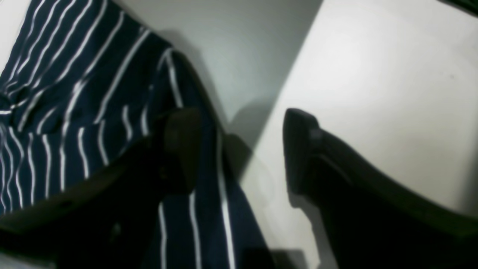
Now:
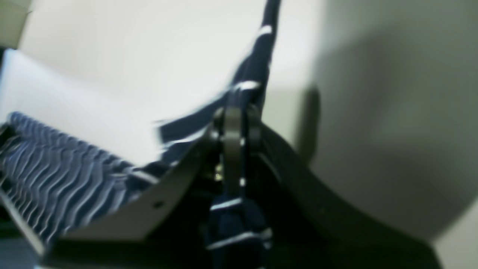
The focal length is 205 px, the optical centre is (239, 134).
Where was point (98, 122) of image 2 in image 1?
out of view
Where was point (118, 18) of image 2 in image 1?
out of view
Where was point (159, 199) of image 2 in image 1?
on the gripper
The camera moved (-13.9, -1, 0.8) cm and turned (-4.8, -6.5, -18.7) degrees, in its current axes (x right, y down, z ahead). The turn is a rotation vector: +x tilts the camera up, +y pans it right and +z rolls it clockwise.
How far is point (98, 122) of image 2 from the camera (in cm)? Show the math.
Same point in image 1: out of view, so can't triangulate
Depth ≈ 26.8 cm
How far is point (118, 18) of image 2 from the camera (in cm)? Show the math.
Same point in image 1: out of view, so can't triangulate
Depth ≈ 26.8 cm
